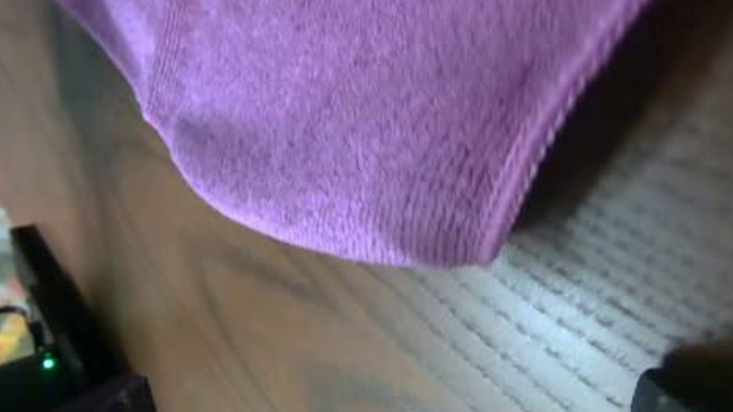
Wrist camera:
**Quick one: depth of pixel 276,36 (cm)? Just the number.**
15.4

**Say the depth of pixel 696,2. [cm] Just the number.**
7.6

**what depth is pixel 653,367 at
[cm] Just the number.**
9.1

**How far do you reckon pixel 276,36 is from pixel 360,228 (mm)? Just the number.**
68

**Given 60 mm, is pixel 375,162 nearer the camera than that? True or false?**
false

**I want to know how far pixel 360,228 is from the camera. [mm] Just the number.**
125

